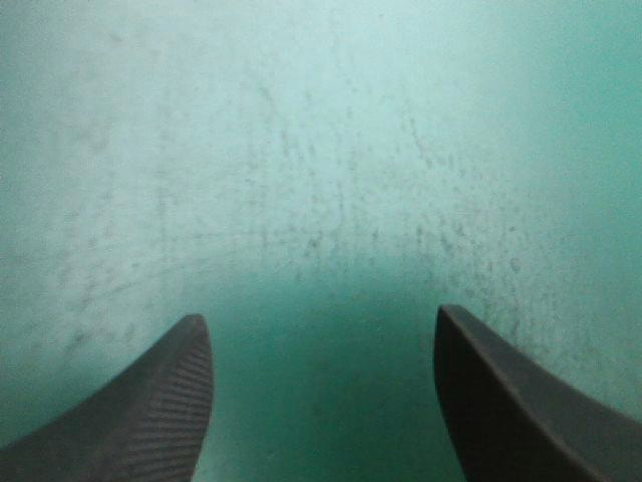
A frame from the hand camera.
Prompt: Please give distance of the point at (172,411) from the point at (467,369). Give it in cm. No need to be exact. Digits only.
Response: 6

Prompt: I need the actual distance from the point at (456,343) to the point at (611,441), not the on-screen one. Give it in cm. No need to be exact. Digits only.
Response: 4

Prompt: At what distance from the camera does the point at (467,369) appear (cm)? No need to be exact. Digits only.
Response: 10

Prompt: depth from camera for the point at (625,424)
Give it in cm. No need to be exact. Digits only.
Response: 7

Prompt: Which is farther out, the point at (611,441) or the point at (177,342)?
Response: point at (177,342)

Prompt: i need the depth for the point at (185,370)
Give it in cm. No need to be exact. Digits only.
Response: 10

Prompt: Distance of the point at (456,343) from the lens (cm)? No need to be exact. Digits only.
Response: 10

